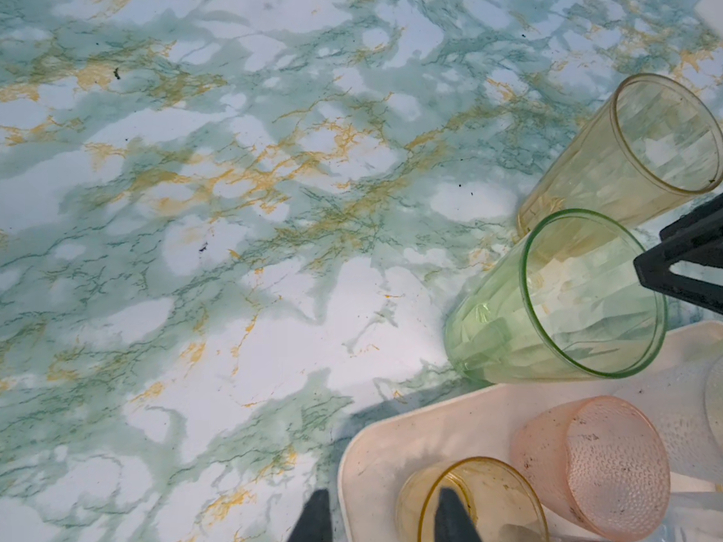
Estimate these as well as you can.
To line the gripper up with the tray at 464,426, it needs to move 6.3 cm right.
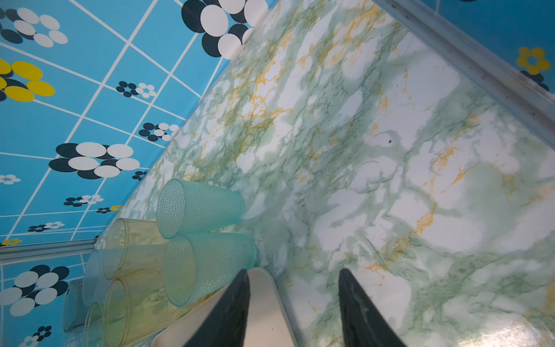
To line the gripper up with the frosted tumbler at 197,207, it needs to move 13.2 cm left.
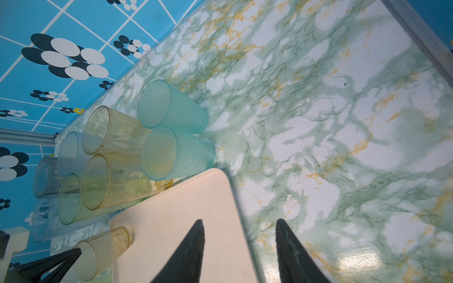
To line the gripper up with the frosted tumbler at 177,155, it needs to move 8.6 cm left.
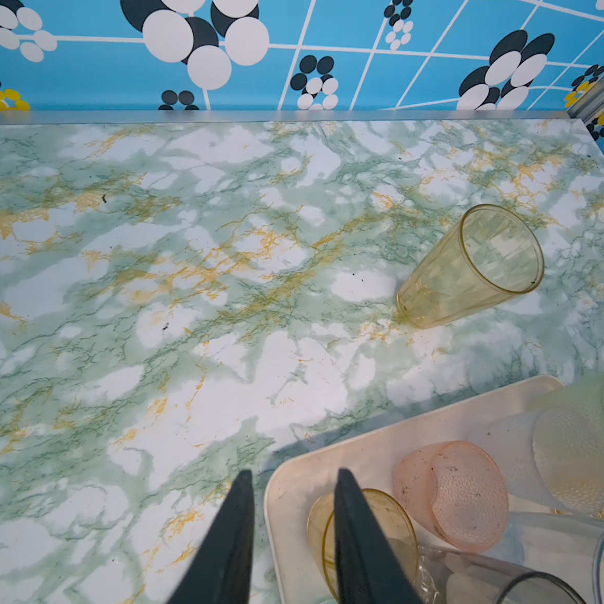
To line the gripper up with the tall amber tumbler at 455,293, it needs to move 15.2 cm right.
